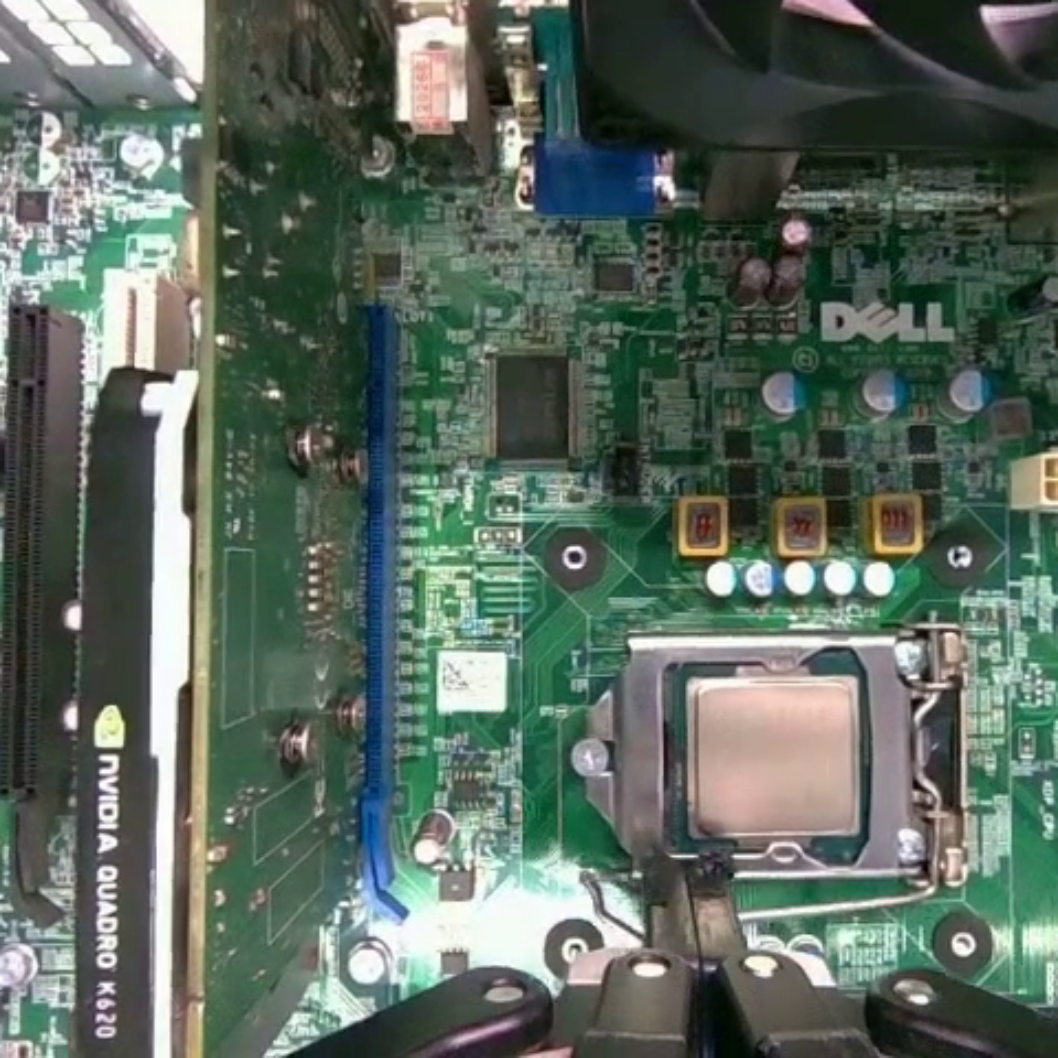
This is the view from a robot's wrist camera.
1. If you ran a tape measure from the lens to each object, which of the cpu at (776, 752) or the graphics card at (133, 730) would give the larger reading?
the cpu
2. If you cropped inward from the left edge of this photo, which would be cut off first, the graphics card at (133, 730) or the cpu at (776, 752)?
the graphics card
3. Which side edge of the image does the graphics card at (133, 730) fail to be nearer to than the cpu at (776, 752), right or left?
right
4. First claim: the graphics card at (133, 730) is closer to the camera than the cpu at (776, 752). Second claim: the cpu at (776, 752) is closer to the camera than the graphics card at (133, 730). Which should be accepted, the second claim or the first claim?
the first claim
